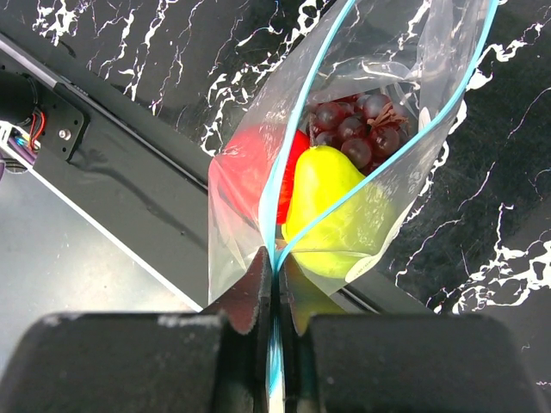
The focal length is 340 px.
From this vantage point, how far off is point 85,80 (inches)?
Answer:
16.7 in
Relative to the camera, is point 343,188 nearer than point 182,255?
Answer:
yes
I'm checking: point 205,219 further than 7 in from the camera?
Answer:
yes
What's the as-the-crow-flies distance from point 343,188 to point 513,96 (inches)?
Answer:
8.3 in
What's the spatial distance between point 182,255 and point 205,219 (inches)?
Answer:
2.1 in
